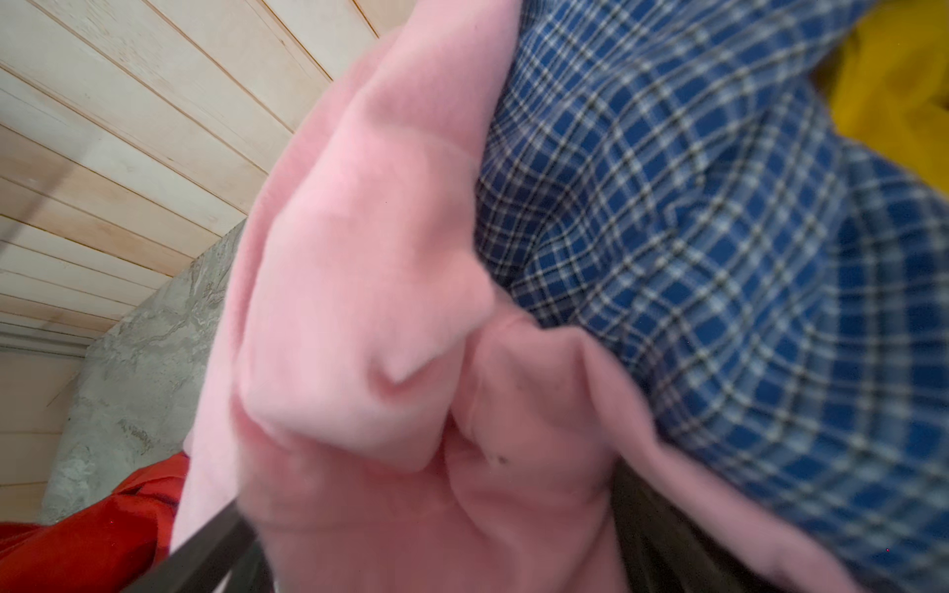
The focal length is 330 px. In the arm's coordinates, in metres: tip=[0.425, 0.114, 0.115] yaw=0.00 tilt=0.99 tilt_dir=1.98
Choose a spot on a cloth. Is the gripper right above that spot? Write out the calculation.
Cloth: at (140, 505)
Spot straight below the gripper: (551, 461)
Error right in the picture ≈ -0.367 m
Error up in the picture ≈ -0.039 m
Picture right, in the arm's axes = (cos(yaw), sin(yaw)) = (cos(0.00), sin(0.00)) = (1.000, 0.000)
Picture up, in the arm's axes = (-sin(yaw), cos(yaw)) = (0.000, 1.000)
Move = error right × picture right + error up × picture up = -0.367 × (1.000, 0.000) + (-0.039) × (0.000, 1.000) = (-0.367, -0.039) m
New position = tip + move = (0.425, 0.114) + (-0.367, -0.039) = (0.058, 0.075) m
Distance to move = √((-0.367)² + (-0.039)²) = 0.369 m
Lined up (within 0.02 m)? 0.369 ≥ 0.02, so no
